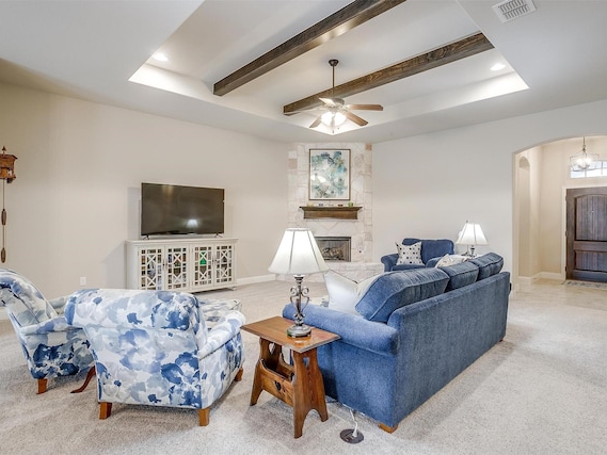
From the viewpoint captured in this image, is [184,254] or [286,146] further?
[286,146]

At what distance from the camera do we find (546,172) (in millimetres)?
7616

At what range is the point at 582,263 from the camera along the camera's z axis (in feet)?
23.8

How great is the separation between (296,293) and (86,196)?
413 centimetres

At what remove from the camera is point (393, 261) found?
620 centimetres

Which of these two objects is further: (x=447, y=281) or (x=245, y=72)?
(x=245, y=72)

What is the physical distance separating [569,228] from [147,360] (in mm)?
8582

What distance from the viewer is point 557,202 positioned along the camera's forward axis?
7503mm

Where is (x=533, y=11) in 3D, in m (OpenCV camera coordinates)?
(1.80, -1.69, 2.67)

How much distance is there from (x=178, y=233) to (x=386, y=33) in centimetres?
404

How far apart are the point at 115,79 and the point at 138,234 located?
2.25 metres

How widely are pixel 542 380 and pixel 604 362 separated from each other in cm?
84

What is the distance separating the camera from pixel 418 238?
6674 millimetres

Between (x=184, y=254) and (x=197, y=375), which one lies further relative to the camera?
(x=184, y=254)

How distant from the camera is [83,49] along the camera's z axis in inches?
134

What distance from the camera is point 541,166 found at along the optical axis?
7638mm

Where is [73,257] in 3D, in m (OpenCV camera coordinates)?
(-3.14, 0.41, 4.79)

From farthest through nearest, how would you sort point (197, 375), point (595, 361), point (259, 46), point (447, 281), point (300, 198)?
point (300, 198) > point (259, 46) > point (595, 361) > point (447, 281) > point (197, 375)

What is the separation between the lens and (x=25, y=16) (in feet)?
9.38

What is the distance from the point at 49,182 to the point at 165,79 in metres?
2.04

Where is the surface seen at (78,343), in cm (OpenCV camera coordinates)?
(-165, 85, 257)

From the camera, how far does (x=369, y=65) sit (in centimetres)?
429

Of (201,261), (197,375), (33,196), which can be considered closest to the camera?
(197,375)
